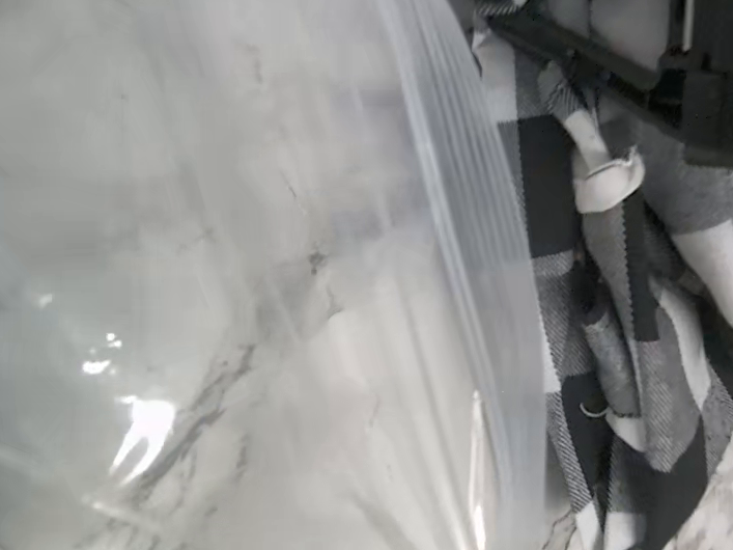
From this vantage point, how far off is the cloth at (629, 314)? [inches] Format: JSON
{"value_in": 7.9}

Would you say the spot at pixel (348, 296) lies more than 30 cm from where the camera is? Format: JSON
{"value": false}

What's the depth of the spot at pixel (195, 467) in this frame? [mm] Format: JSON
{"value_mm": 177}

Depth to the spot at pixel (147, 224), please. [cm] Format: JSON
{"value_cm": 18.2}

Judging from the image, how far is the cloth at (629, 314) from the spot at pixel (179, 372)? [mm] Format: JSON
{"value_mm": 127}

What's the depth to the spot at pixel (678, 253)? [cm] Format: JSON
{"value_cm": 21.0}

